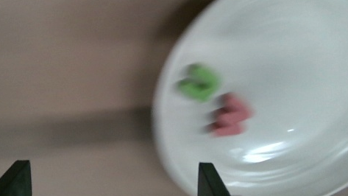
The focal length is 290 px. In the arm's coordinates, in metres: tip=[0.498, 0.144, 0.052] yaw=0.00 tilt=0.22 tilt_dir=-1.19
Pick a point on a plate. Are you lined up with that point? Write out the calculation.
Plate: at (282, 35)
Going straight down, the gripper lands at: (114, 118)
Gap right in the picture ≈ 0.121 m
Gap up in the picture ≈ 0.065 m
Picture right, in the arm's axes = (cos(yaw), sin(yaw)) = (cos(0.00), sin(0.00)) = (1.000, 0.000)
Picture up, in the arm's axes = (-sin(yaw), cos(yaw)) = (0.000, 1.000)
Move = gap right × picture right + gap up × picture up = 0.121 × (1.000, 0.000) + 0.065 × (0.000, 1.000) = (0.121, 0.065) m
Goal = tip + move = (0.498, 0.144) + (0.121, 0.065) = (0.619, 0.209) m
Distance to move = √(0.121² + 0.065²) = 0.137 m
Lined up (within 0.02 m)? 0.137 ≥ 0.02, so no
